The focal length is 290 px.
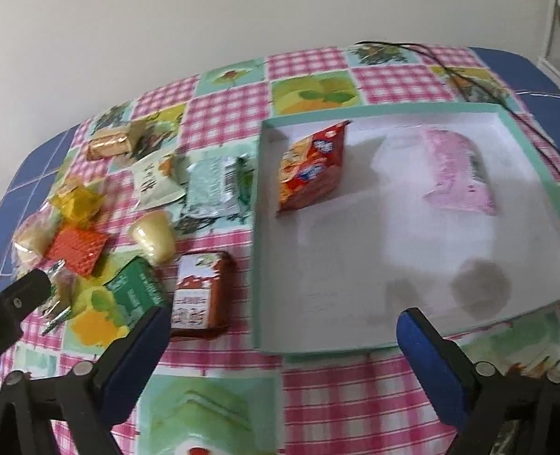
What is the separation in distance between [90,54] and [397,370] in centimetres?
66.6

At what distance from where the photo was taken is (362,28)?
385 mm

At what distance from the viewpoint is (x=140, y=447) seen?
6.18 inches

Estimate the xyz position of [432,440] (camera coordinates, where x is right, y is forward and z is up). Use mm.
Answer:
(100, 128, -141)

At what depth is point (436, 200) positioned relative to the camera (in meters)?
0.20

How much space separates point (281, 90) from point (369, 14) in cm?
22.9

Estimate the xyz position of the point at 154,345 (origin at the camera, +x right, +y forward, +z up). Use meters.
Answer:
(-0.046, 0.090, -0.043)

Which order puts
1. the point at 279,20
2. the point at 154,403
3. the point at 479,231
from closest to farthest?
the point at 154,403, the point at 479,231, the point at 279,20

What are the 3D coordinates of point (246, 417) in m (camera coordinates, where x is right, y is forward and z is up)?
(-0.024, 0.168, -0.133)

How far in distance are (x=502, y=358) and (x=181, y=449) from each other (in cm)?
24.8

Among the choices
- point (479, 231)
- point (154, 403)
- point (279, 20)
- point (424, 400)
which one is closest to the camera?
point (424, 400)

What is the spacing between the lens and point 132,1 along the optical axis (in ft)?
1.06

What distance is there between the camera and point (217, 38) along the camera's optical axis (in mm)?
398

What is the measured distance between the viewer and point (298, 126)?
292 mm

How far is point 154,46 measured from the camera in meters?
0.40

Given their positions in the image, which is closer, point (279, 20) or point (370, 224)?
point (370, 224)

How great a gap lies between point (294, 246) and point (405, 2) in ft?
1.50

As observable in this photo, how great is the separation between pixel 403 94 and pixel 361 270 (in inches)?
9.58

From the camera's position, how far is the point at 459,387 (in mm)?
58

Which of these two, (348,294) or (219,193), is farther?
(219,193)

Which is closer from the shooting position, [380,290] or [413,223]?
[380,290]

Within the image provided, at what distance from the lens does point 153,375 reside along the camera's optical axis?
19.5 cm

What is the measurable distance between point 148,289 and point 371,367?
0.592ft
